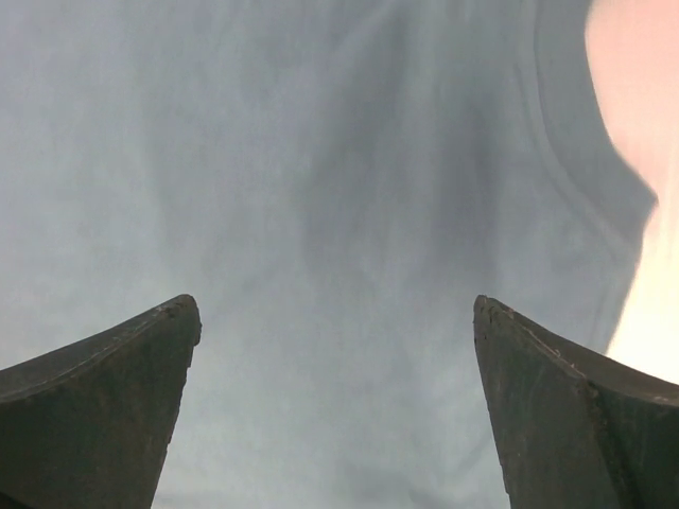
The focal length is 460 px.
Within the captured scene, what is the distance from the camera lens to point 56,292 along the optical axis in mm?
241

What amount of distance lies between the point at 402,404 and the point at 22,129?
8.99 inches

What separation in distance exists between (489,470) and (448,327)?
0.267ft

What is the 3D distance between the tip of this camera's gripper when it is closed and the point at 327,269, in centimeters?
6.5

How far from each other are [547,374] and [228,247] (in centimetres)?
16.2

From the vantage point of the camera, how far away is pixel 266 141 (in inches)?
7.99

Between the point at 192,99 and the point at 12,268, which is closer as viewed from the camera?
the point at 192,99

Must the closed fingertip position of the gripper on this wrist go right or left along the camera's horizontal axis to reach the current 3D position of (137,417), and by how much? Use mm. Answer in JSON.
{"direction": "left", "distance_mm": 46}

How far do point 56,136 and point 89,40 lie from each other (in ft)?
0.157

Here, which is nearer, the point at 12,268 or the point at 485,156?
the point at 485,156

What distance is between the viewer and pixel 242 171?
0.208m

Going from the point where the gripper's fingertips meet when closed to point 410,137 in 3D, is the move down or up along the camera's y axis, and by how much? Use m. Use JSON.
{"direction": "up", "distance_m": 0.067}

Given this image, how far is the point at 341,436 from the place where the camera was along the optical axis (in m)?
0.236

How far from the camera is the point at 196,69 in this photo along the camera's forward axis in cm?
19.9

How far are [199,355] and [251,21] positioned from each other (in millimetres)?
161

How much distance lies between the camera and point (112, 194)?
221 millimetres

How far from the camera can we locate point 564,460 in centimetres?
8.2

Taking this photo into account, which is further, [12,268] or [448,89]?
[12,268]

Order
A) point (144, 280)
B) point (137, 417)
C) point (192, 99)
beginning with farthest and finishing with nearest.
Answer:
point (144, 280)
point (192, 99)
point (137, 417)

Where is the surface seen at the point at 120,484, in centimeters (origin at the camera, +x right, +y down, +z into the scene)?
(-4.9, 5.1, 10.2)

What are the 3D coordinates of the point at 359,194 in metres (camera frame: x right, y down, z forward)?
(0.009, -0.027, 0.203)

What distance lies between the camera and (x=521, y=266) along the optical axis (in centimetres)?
20.0

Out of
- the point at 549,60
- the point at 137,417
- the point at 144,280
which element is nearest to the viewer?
the point at 137,417

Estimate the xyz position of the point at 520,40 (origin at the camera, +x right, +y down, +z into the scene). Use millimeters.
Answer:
(72, -85, 177)

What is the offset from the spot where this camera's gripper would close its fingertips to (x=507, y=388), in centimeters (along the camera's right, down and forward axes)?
(4.5, 1.7, -3.6)

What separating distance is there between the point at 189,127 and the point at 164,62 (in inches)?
1.17

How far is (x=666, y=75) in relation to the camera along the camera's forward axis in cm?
17.2
